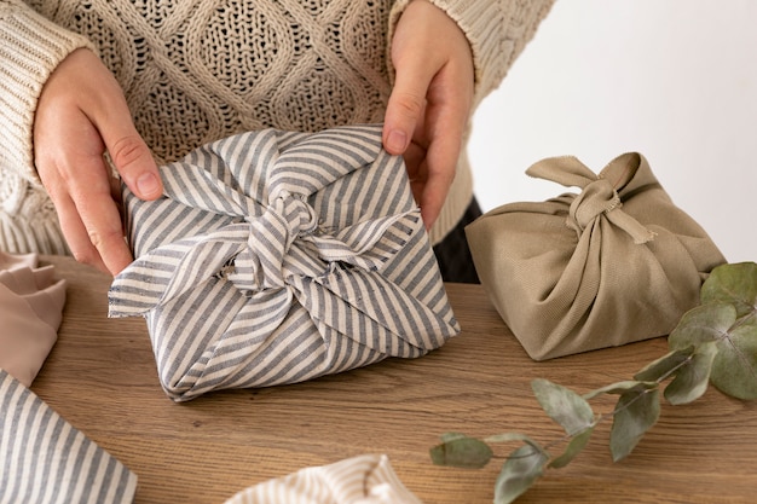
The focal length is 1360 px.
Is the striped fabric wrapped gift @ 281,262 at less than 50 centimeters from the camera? No.
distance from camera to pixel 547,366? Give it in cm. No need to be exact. 100 centimeters.
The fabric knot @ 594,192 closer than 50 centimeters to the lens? No.
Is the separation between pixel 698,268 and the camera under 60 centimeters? No.
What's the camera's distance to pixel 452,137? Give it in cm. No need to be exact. 109 centimeters.
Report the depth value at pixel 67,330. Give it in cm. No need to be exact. 105 centimeters.
